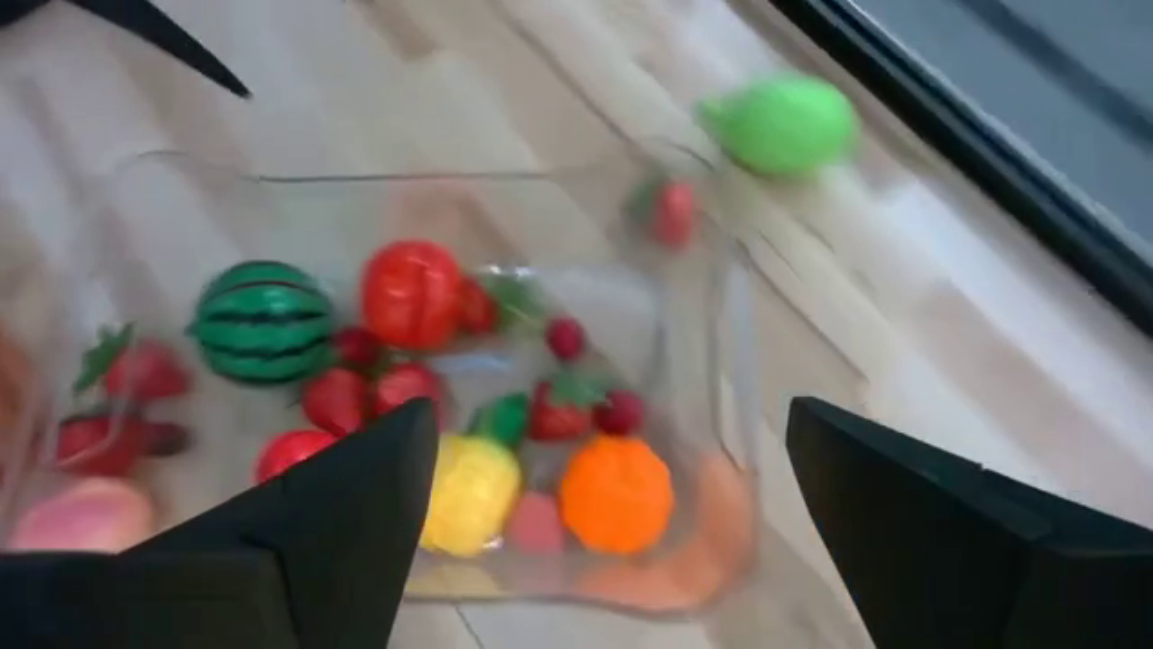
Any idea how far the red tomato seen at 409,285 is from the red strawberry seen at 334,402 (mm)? They're about 66 mm apart.
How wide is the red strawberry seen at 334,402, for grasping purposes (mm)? It's about 31 mm across.
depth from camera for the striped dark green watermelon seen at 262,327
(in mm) 264 mm, roughly.
